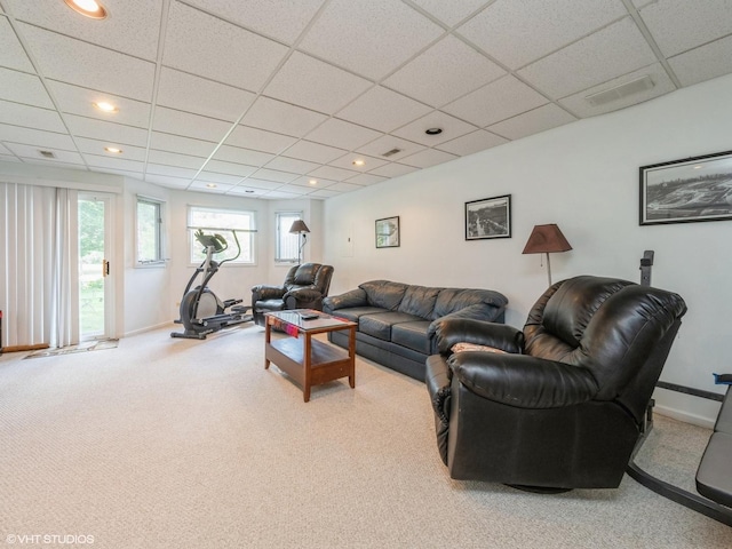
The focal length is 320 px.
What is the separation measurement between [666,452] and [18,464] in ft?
12.3

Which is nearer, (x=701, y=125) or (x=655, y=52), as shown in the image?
(x=655, y=52)

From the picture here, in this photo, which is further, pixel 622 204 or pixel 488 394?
pixel 622 204

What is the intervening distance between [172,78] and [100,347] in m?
3.69

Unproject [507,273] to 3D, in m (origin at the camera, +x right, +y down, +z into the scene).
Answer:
(1.51, -0.01, 3.38)

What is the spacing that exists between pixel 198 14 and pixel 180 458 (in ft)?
7.79

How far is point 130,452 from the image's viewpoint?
1879 millimetres

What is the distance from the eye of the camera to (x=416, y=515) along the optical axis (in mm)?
1435

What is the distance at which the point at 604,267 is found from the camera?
8.71ft

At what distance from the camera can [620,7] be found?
153cm

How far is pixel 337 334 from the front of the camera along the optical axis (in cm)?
404

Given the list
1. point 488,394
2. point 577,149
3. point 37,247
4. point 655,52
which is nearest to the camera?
point 488,394

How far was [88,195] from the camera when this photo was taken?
439cm

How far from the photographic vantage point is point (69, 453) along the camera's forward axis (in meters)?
1.86

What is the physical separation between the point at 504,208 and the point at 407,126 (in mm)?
1367

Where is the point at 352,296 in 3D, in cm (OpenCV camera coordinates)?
(-18, 31, 440)

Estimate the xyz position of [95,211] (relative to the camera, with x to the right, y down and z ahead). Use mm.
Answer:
(-3827, -898, 4477)

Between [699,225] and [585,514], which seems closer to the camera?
[585,514]

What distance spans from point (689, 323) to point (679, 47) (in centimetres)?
178

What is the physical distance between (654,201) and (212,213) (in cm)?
630

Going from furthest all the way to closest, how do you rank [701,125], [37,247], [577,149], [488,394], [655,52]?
1. [37,247]
2. [577,149]
3. [701,125]
4. [655,52]
5. [488,394]

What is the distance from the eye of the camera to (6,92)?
2258 millimetres

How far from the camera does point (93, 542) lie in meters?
1.28
